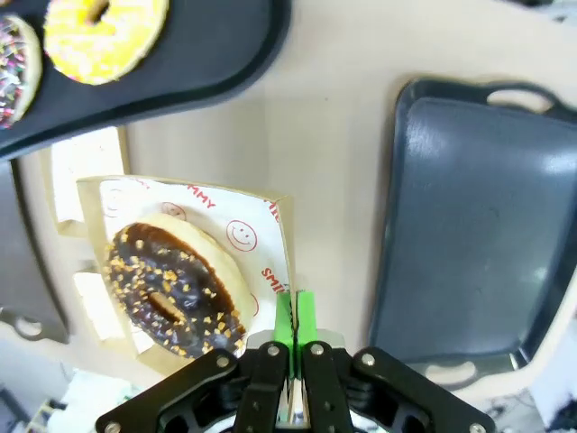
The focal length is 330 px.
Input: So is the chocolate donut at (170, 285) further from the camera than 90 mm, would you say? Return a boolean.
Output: True
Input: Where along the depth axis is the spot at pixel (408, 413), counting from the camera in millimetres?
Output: 78 mm.
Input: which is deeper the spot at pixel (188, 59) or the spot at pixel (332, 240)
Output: The spot at pixel (332, 240).
